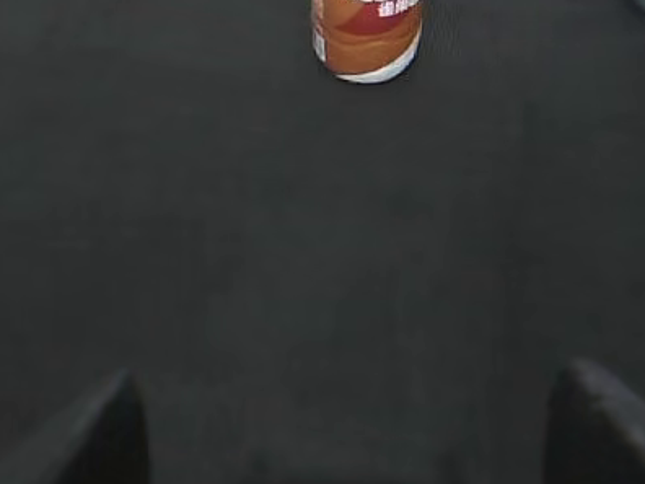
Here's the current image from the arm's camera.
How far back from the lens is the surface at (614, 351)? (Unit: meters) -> Looks like 0.29 meters.
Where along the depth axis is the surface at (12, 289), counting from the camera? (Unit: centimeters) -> It's 33 centimeters away.
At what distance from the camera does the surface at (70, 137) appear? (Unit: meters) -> I'd say 0.38 meters.
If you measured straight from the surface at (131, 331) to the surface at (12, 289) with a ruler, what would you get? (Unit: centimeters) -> About 6 centimeters.
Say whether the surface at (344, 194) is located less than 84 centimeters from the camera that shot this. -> yep
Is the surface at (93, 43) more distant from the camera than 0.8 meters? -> nope
